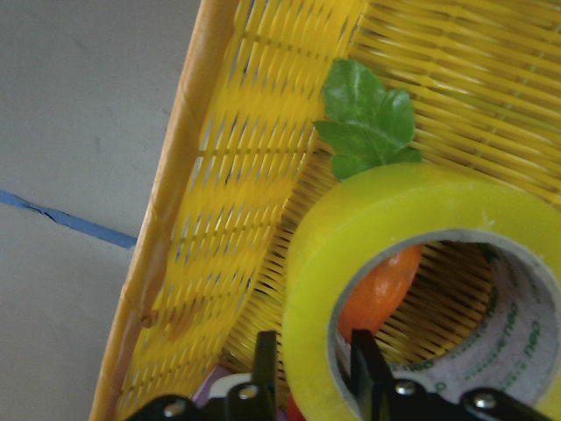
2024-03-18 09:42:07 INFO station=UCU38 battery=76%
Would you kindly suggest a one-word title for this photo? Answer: Tape
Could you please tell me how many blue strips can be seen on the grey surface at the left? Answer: One blue strip
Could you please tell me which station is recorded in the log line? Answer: UCU38
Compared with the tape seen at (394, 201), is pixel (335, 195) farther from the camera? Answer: Yes.
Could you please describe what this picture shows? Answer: A gripper is positioned over a yellow woven basket that holds a large roll of yellowish tape, a green leaf and an orange object.
